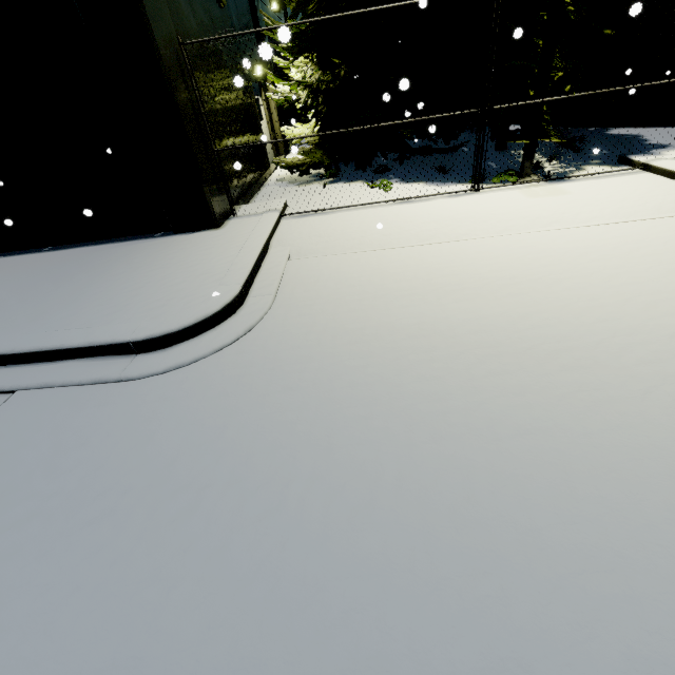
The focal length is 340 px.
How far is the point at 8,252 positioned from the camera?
7.45m

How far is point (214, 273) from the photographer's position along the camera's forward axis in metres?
5.03

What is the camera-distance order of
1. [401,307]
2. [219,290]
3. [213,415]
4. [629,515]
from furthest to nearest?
1. [219,290]
2. [401,307]
3. [213,415]
4. [629,515]

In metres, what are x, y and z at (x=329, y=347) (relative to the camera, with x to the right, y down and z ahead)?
(-0.09, 0.11, 3.68)

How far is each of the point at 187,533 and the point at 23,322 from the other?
428 cm

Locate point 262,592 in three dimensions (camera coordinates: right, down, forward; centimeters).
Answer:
(-44, 148, 196)

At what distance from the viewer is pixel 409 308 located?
13.4 ft

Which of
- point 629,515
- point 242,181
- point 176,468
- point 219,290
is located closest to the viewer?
point 629,515

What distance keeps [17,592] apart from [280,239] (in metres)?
5.41

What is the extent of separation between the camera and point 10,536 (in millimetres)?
2441

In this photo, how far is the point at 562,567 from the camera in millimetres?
1869

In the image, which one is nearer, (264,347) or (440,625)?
(440,625)

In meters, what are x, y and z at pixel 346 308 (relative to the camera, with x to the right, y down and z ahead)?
(0.11, -0.37, 4.26)

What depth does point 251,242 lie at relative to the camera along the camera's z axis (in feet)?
19.0

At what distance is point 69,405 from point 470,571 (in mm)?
3922

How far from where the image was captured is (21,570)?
2.24 meters

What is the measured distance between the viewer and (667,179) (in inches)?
241

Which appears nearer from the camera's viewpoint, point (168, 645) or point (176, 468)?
point (168, 645)

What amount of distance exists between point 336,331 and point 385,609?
8.51 feet

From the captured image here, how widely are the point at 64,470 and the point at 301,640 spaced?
241cm

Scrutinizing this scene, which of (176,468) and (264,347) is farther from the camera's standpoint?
(264,347)

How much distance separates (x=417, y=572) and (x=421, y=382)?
5.01ft

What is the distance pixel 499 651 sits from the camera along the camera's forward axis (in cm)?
164
